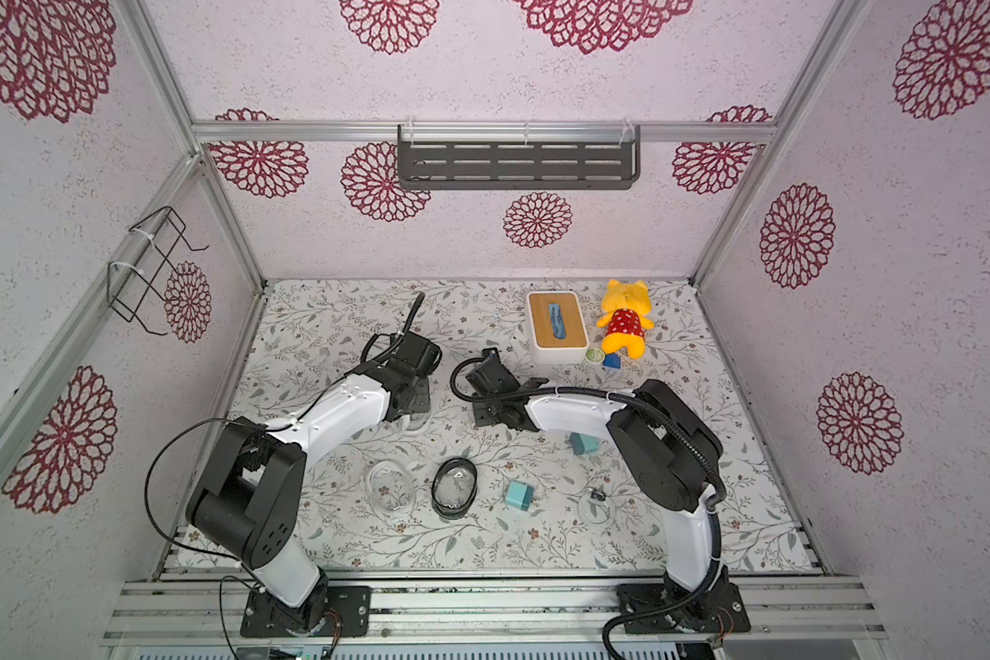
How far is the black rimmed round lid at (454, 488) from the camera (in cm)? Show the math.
Endpoints: (454, 457), (454, 519)
True size ≈ 11.0 cm
Apparent size = 519 - 457 = 62 px
Focal length ≈ 460 px
Depth = focal length × true size / apparent size = 460 × 11.0 / 62 = 81.6 cm
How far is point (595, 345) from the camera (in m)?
1.102
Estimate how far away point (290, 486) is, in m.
0.462
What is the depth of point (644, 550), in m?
0.819
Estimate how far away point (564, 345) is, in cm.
104.7
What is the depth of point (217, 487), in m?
0.468
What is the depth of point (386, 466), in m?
0.896
